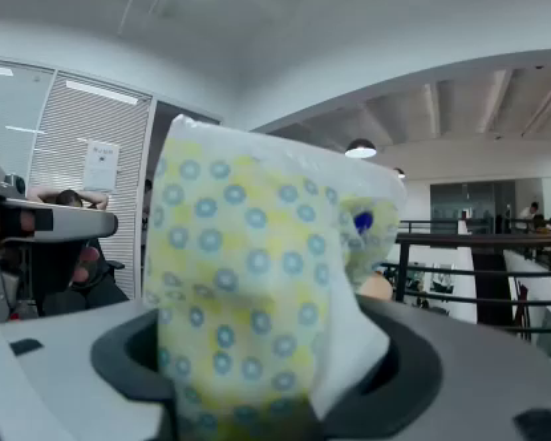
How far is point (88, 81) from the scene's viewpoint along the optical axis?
1.069 metres

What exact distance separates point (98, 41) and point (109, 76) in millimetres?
443

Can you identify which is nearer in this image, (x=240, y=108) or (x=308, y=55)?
(x=308, y=55)

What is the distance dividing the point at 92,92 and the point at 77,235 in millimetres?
2103

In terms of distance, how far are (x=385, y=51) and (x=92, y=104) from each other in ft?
7.968

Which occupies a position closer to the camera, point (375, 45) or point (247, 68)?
point (375, 45)

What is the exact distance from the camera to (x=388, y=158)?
5121 millimetres

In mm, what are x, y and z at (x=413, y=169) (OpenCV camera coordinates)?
(3709, -1259, 4694)

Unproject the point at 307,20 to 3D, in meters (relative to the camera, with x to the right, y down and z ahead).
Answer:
(0.371, -1.990, 1.429)

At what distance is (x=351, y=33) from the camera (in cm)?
116.0

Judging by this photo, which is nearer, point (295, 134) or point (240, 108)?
point (240, 108)

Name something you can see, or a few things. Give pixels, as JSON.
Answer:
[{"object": "yellow dotted packet", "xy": [248, 310]}]

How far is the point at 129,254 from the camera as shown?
1.570 meters

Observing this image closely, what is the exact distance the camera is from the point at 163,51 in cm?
152.1

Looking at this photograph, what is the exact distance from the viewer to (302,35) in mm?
1492

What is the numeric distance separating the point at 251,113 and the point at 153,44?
54.56 inches

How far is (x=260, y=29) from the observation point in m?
1.835

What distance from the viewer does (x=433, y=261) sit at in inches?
179.30
